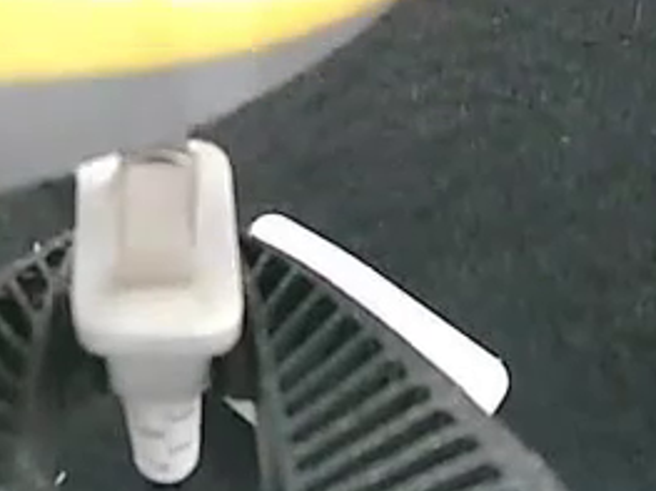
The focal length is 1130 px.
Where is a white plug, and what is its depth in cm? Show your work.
Location: (158, 247)
Opposite edges: (73, 322), (242, 307)
Apparent span = sqrt((242 - 73)**2 + (322 - 307)**2) = 170 px
Actual span ~ 1.7 cm
Depth = focal length * actual span / apparent span = 1130 * 1.7 / 170 = 11.3 cm
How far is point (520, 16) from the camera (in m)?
0.226
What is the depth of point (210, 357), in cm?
11.4
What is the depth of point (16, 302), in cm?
11.4
